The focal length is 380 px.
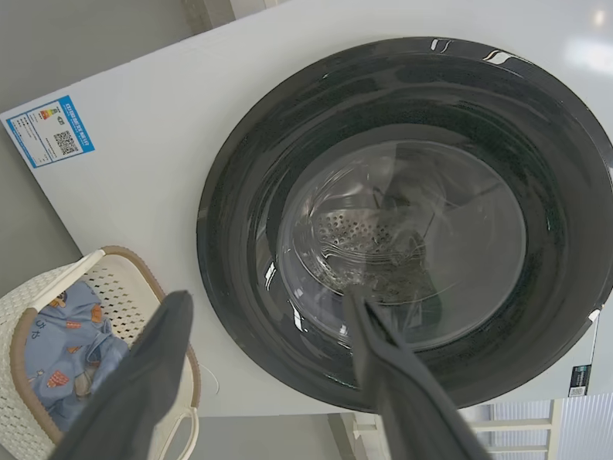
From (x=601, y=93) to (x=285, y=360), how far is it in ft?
1.493

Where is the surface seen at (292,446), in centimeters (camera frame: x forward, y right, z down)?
(126.3, -4.8, 72.1)

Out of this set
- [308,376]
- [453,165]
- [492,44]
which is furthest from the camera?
[308,376]

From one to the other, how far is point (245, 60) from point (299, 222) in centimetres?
20.3

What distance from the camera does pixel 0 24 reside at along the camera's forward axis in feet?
1.573

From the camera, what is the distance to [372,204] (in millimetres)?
492

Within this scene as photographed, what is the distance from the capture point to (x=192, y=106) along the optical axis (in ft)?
1.317

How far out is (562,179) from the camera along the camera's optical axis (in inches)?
15.17

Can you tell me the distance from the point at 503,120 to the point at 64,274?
0.456m

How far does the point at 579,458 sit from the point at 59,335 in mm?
2249

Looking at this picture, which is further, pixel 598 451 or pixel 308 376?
pixel 598 451

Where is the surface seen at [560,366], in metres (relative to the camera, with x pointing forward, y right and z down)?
(0.527, 0.337, 0.183)

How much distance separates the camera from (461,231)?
48.2 centimetres

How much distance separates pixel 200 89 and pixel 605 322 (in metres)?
0.550

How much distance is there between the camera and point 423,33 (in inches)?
13.77

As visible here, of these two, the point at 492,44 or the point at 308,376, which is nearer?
the point at 492,44

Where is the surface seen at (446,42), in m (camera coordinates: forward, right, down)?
(0.335, 0.119, -0.161)

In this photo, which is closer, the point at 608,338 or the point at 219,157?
the point at 219,157

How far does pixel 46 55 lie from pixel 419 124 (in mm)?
556

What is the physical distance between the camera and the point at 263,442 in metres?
1.069

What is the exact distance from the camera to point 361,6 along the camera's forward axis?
0.343 meters

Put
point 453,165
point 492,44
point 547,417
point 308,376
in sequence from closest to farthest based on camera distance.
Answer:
point 492,44 → point 453,165 → point 308,376 → point 547,417

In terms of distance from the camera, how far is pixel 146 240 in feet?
1.636
